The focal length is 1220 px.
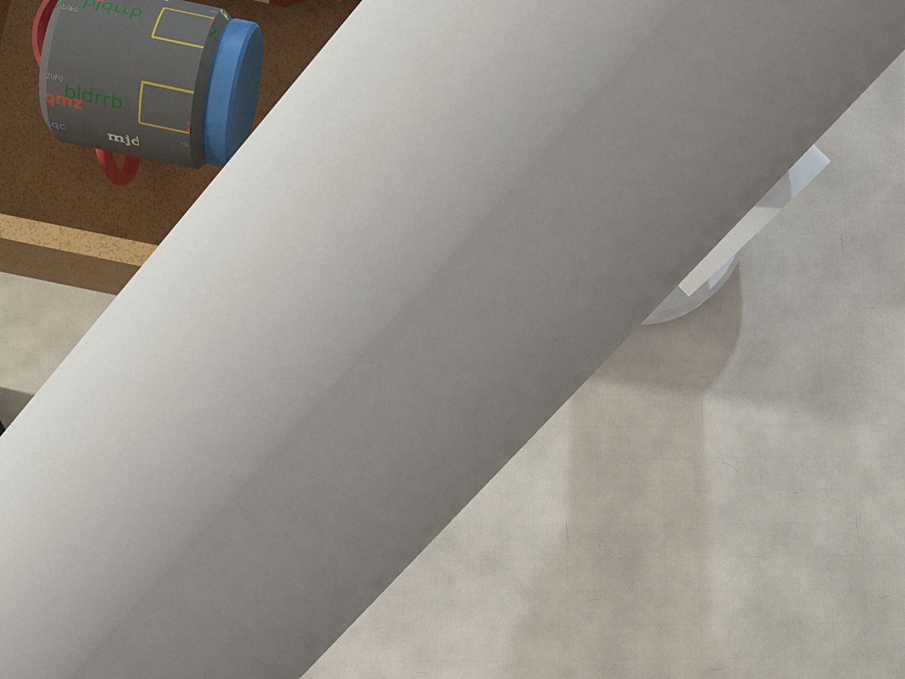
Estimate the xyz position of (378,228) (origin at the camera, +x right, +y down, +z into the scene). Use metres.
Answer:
(-0.012, -0.018, 0.194)

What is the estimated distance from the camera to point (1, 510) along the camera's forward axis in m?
0.22

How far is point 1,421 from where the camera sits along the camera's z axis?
2.646 ft

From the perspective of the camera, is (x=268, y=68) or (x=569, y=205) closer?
(x=569, y=205)

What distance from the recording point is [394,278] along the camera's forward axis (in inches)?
7.67

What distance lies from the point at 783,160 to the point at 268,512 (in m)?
0.11

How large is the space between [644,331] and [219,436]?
2.070ft

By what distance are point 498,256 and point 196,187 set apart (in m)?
0.66

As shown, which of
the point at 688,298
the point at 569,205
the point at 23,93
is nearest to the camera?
the point at 569,205

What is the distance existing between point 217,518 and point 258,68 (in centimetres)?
52.4

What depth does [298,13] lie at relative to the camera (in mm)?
838

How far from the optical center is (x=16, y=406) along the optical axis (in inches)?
31.80

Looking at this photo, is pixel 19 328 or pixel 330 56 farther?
pixel 19 328

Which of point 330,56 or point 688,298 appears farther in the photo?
point 688,298

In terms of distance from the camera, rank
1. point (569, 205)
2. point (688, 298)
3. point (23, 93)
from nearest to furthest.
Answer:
point (569, 205)
point (688, 298)
point (23, 93)

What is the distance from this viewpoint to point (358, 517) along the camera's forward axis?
21.1 centimetres

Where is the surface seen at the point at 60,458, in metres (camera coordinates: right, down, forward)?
(-0.069, 0.021, 0.215)

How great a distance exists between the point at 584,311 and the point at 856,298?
2.160 feet

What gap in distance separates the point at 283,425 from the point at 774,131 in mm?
93

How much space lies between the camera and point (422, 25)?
195 millimetres

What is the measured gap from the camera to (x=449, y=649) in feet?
2.58

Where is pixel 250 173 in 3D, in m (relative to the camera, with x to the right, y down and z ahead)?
(-0.035, -0.029, 0.210)

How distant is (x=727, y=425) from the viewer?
0.80m
